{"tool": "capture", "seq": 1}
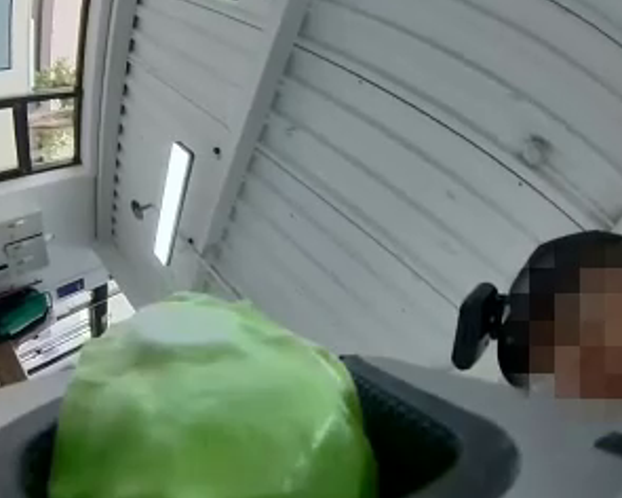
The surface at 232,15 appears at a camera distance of 1.7 m.
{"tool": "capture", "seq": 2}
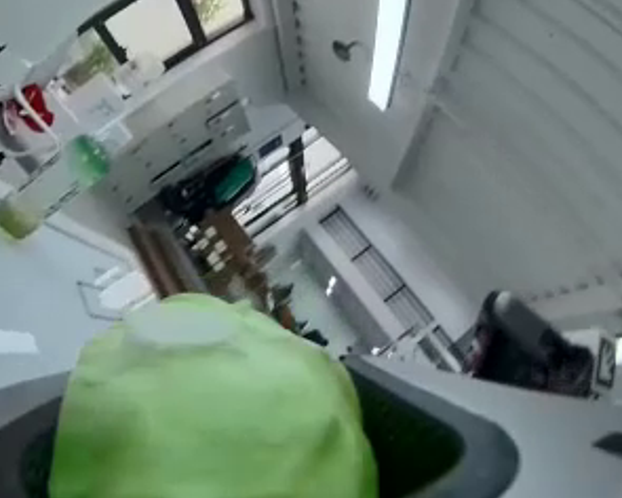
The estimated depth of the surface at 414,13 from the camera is 1.9 m.
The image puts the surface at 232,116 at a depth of 3.2 m.
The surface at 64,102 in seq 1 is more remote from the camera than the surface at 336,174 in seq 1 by 0.7 m.
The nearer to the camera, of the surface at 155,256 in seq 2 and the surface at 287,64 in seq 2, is the surface at 155,256 in seq 2.
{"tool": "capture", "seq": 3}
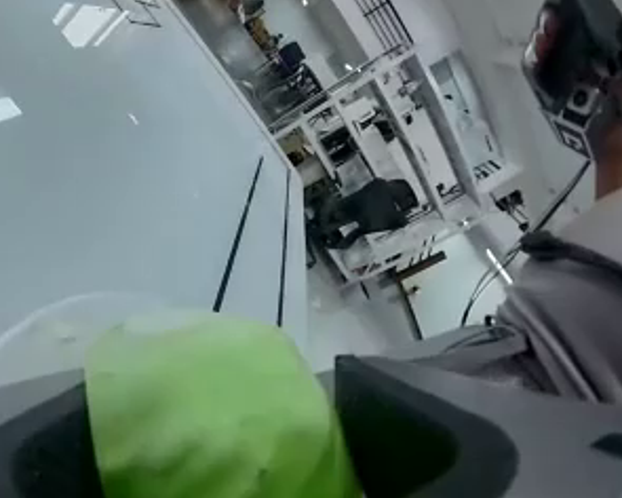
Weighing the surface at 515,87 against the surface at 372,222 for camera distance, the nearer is the surface at 372,222.
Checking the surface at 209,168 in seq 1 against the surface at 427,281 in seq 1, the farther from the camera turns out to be the surface at 209,168 in seq 1.
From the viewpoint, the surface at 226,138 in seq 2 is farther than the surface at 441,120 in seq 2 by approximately 0.9 m.
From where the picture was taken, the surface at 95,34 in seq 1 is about 2.2 m away.
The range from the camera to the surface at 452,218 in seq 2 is 3.4 m.
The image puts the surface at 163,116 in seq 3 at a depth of 0.3 m.
